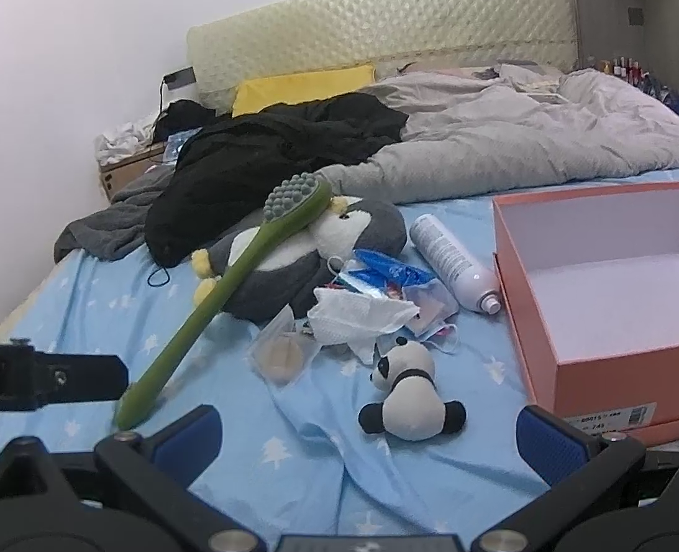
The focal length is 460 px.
**Question:** Under 0.53 m from the camera, the surface at [414, 235]? Yes or no?
**Answer:** No.

**Question:** Which is the more faraway one, the surface at [576, 58] or the surface at [48, 281]?
**Answer:** surface at [576, 58]

**Question:** Say the depth of the panda toy near [409, 391]. Measure in m.
**Answer:** 0.409

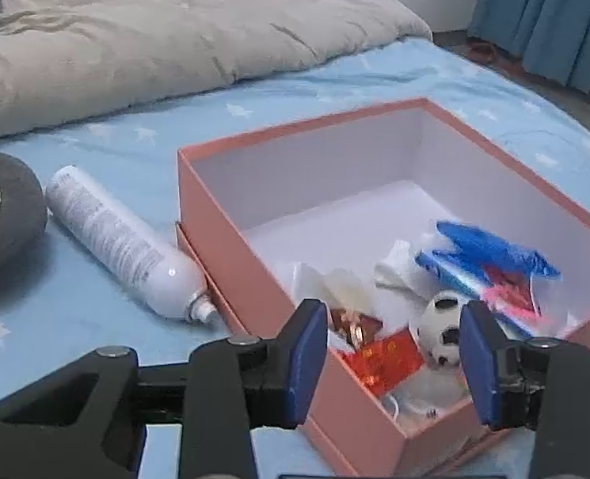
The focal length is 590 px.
**Question:** Under 0.8 m from the camera, the blue packet near [492, 262]? Yes or no?
**Answer:** Yes.

**Question:** Which is the more faraway one, the surface at [288, 281] or the black-and-white ball near [444, 329]?
**Answer:** surface at [288, 281]

**Question:** Say the depth of the surface at [435, 385]. Measure in m.
**Answer:** 0.475

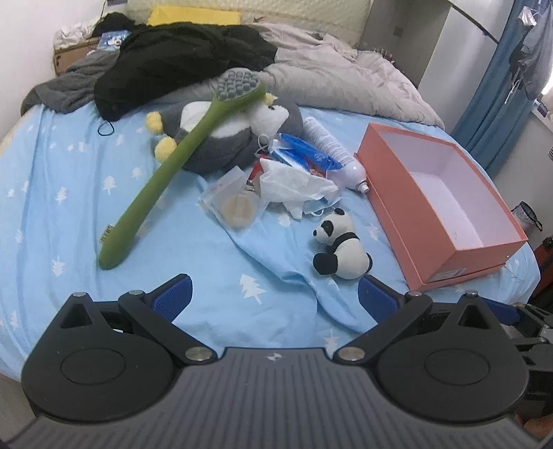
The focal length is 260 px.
**Question:** Under 0.2 m from the camera, the small panda plush near [340, 250]? Yes or no?
**Answer:** No.

**Question:** Which is the more faraway one, the surface at [124, 155] or the long green brush near [180, 162]?
**Answer:** surface at [124, 155]

**Question:** Say the depth of the surface at [333, 24]. Measure in m.
**Answer:** 1.552

